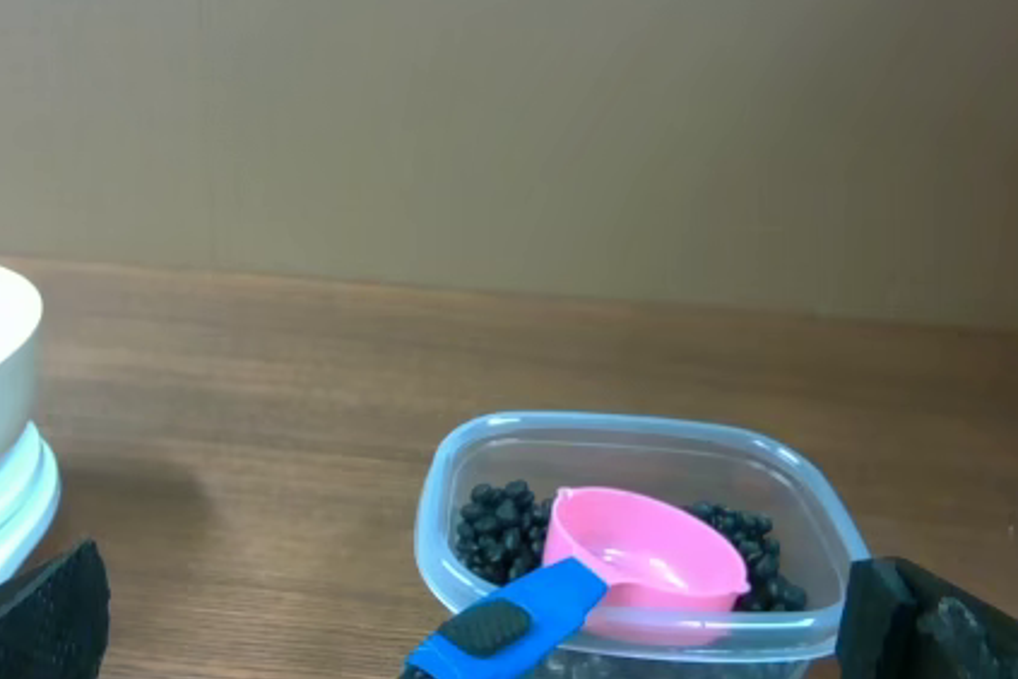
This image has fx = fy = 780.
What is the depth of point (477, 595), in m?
0.246
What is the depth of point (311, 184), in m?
0.611
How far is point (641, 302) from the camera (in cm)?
64.1
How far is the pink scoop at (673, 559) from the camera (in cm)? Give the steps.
Physical size ≈ 7.6 cm
Endpoints: (549, 534), (747, 574)
Size in the image = sqrt((747 - 549)^2 + (574 - 534)^2) = 202 px
Depth = focal length * physical size / size in the image = 780 * 7.6 / 202 = 29.3 cm
